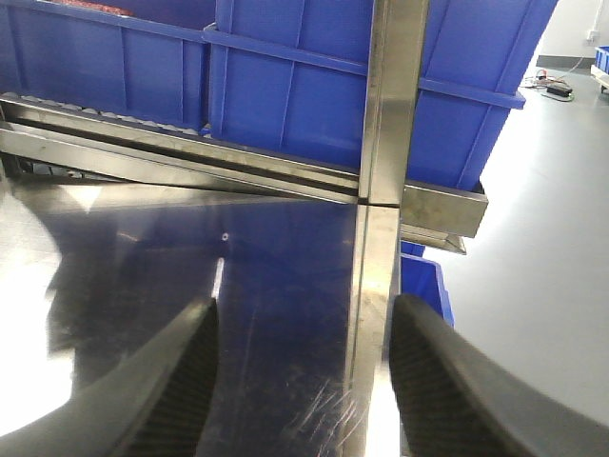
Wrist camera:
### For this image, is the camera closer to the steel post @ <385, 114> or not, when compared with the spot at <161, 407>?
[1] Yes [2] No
2

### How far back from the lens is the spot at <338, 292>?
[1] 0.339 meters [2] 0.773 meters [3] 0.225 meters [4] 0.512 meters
4

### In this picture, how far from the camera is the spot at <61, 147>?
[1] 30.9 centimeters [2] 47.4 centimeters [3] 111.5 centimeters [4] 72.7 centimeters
4

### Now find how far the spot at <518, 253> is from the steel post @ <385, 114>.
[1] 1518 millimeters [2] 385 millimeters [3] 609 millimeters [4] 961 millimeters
1

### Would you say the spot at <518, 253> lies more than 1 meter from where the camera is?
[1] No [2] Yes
2

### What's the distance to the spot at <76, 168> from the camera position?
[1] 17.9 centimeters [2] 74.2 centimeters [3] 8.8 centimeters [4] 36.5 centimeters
2

